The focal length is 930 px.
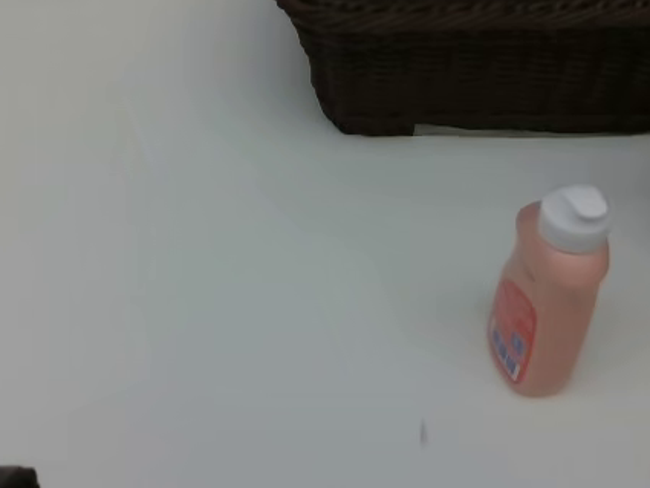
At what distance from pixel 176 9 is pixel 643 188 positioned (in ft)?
1.074

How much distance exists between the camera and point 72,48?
23.96 inches

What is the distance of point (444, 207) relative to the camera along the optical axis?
0.523 m

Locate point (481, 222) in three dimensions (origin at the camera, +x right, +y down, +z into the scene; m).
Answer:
(0.086, -0.012, 0.516)

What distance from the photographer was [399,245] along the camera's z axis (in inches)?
19.83

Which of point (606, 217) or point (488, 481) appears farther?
point (488, 481)

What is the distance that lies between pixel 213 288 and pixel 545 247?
0.588 ft

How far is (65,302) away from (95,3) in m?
0.259

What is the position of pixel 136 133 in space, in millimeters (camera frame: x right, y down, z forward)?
(-113, -66, 556)

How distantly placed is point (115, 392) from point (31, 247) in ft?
0.350

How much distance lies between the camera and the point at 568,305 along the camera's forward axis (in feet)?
1.278

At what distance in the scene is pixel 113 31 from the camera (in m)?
0.622

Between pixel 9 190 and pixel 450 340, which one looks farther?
pixel 9 190

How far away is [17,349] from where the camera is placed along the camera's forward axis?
0.451 m

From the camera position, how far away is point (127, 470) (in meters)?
0.411

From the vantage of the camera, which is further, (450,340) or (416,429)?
(450,340)

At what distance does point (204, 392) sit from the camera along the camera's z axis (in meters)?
0.438

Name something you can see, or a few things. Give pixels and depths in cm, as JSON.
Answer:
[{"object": "dark basket", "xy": [511, 29], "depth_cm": 47.4}, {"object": "pink bottle", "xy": [549, 292], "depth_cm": 38.9}]
